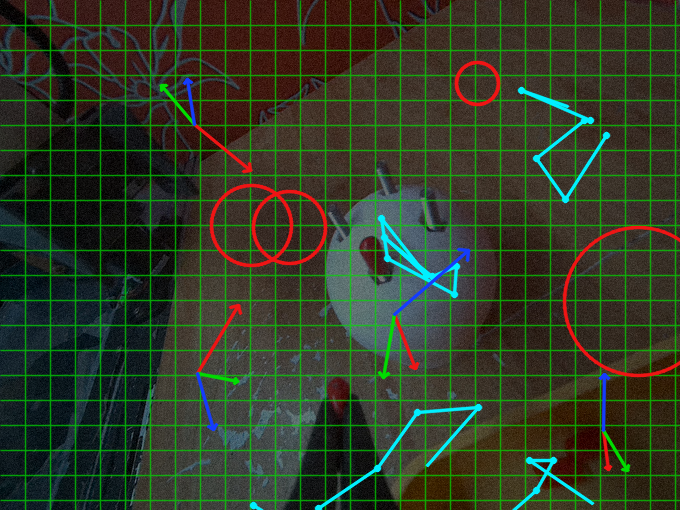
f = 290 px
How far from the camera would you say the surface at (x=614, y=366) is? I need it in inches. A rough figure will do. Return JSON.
{"result_in": 5}

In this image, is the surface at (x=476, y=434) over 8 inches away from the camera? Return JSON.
{"result": false}

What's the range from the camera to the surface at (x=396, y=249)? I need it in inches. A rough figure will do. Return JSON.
{"result_in": 6}

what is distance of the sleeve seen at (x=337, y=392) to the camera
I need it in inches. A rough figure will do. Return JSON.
{"result_in": 4}

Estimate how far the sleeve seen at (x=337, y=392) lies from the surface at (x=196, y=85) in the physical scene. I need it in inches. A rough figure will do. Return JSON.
{"result_in": 28}

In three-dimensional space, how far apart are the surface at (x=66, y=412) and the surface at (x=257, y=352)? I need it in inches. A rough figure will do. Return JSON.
{"result_in": 12}

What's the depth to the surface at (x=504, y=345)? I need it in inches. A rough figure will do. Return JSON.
{"result_in": 9}

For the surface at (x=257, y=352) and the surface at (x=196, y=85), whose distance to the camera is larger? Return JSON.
{"result": "surface at (x=196, y=85)"}

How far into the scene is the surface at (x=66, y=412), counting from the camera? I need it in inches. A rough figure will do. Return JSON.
{"result_in": 15}

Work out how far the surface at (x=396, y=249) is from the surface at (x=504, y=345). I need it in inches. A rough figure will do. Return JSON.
{"result_in": 5}

